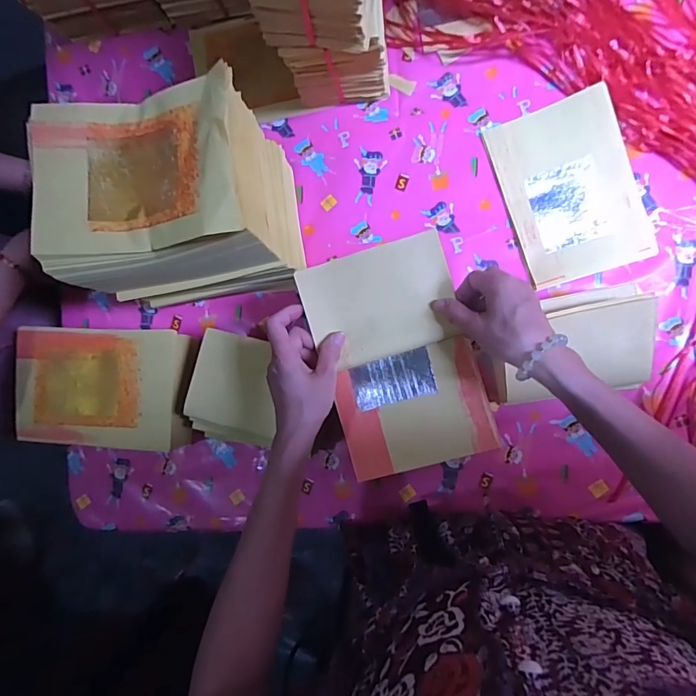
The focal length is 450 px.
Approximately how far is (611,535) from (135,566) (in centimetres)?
147.0

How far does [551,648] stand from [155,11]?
853 mm

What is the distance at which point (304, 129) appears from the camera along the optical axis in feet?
2.138

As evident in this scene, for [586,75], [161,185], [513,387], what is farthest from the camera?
[586,75]

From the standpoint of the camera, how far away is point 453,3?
2.008ft

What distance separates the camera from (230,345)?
0.558 meters

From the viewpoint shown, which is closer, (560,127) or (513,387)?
(513,387)

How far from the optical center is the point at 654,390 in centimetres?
56.8

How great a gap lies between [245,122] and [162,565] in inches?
58.83

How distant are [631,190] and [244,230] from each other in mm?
500

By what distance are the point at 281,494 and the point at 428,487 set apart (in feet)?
0.891

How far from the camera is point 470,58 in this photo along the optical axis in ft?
2.024

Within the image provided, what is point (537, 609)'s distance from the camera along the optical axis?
301mm

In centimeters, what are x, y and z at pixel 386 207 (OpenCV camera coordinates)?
(5.4, -19.9, 63.3)

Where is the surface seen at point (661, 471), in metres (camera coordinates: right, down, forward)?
(0.238, 0.094, 0.339)

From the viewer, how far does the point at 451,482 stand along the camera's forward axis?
61.1 cm

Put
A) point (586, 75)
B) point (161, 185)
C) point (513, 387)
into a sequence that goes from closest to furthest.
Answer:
point (161, 185) → point (513, 387) → point (586, 75)

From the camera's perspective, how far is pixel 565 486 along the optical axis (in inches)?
23.19

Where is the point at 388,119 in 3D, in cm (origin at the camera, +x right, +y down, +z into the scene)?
(5.8, -32.3, 63.2)

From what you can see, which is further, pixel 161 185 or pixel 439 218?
pixel 439 218

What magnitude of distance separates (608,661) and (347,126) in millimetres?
647

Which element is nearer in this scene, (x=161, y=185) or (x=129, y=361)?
(x=161, y=185)

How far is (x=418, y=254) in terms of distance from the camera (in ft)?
1.550
